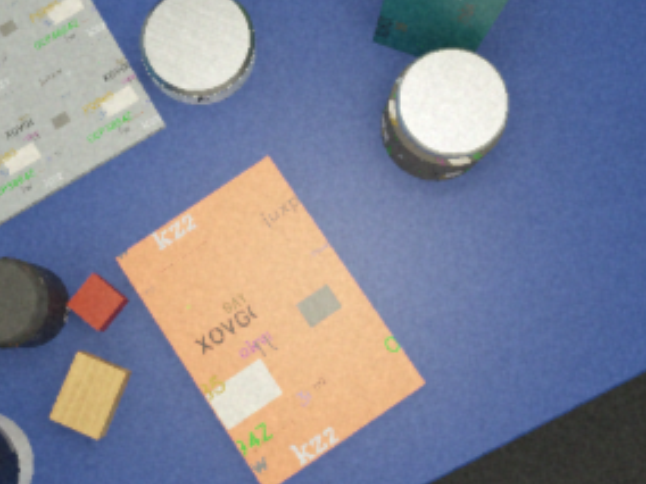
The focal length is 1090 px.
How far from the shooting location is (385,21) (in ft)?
2.492

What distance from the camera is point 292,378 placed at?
78.0 cm

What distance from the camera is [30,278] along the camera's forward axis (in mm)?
700

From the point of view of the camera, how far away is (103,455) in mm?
785

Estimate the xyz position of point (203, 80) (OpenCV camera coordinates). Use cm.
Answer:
(-8.6, -11.6, 77.7)

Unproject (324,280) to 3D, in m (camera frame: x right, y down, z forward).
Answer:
(0.001, 0.027, 0.787)

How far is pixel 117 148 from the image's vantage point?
79.6 cm

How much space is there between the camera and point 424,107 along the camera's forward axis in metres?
0.716

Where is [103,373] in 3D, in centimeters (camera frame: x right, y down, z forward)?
(-15.3, 9.2, 76.0)

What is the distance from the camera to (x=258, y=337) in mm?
782

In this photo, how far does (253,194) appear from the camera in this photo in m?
0.791

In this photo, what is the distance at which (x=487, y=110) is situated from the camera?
2.352ft
